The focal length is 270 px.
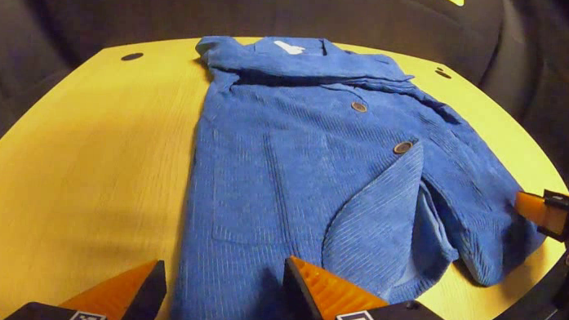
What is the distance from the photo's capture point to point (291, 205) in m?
0.21

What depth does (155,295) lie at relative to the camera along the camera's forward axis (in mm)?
106

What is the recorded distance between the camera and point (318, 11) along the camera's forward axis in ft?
2.00

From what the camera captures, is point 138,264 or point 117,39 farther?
point 117,39

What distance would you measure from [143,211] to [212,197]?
0.195 ft

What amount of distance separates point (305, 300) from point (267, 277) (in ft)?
0.20

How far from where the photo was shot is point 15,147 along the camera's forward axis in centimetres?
21.2

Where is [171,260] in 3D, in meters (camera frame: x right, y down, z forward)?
(-0.076, 0.080, 0.157)

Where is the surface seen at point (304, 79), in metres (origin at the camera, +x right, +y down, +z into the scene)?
(0.033, -0.130, 0.361)

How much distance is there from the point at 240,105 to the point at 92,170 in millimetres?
193

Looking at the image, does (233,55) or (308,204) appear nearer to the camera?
(308,204)

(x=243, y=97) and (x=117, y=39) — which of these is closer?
(x=243, y=97)

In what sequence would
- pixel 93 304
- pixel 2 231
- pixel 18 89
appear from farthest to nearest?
pixel 18 89 > pixel 2 231 > pixel 93 304

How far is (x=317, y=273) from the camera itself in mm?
128

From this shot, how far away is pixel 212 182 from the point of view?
215mm

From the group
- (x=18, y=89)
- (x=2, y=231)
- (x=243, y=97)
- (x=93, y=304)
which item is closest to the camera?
(x=93, y=304)

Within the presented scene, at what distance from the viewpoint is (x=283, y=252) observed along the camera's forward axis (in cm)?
17.5

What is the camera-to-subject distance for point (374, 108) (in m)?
0.34

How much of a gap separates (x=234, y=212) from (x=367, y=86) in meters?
0.32

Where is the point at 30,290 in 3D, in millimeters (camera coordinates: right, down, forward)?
(-183, 114, 100)

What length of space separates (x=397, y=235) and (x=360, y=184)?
2.62 inches

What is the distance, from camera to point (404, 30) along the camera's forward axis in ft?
2.21

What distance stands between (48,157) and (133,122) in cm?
12.0
